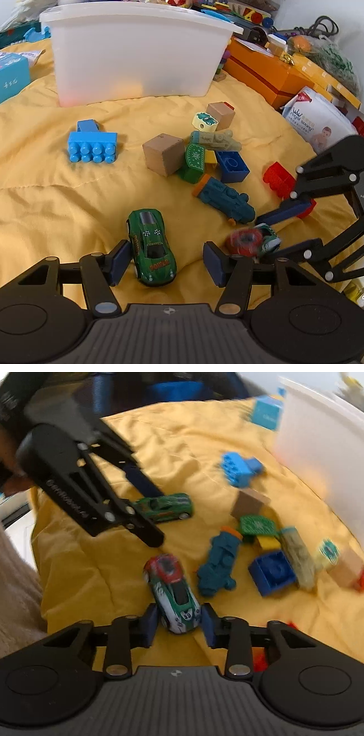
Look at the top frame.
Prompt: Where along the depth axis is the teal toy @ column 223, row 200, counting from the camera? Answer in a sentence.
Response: In this image, the depth of the teal toy @ column 223, row 200 is roughly 194 mm.

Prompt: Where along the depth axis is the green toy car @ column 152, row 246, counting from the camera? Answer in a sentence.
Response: In this image, the depth of the green toy car @ column 152, row 246 is roughly 145 mm.

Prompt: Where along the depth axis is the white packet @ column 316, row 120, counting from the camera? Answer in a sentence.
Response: In this image, the depth of the white packet @ column 316, row 120 is roughly 317 mm.

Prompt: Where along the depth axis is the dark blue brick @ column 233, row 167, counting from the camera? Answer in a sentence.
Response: In this image, the depth of the dark blue brick @ column 233, row 167 is roughly 226 mm.

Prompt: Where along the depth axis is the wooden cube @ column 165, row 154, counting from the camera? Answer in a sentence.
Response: In this image, the depth of the wooden cube @ column 165, row 154 is roughly 191 mm.

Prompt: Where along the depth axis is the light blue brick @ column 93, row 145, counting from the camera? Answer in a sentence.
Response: In this image, the depth of the light blue brick @ column 93, row 145 is roughly 190 mm.

